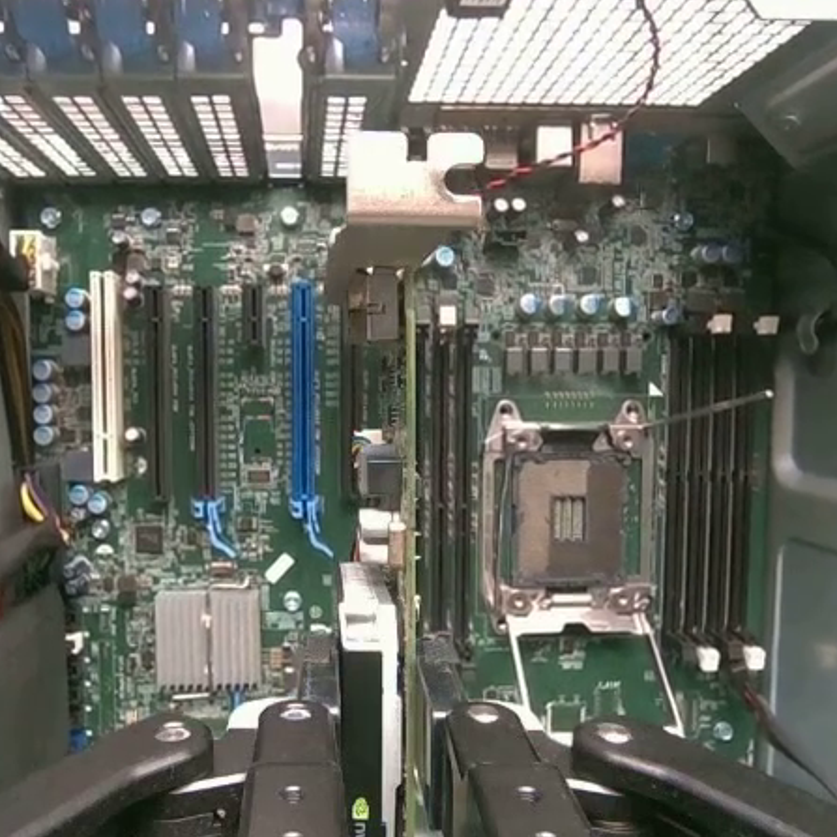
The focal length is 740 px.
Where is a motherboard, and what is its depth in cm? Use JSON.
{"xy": [244, 448], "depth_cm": 31.6}
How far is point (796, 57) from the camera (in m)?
0.232
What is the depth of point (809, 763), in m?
0.296
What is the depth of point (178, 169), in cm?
28.9
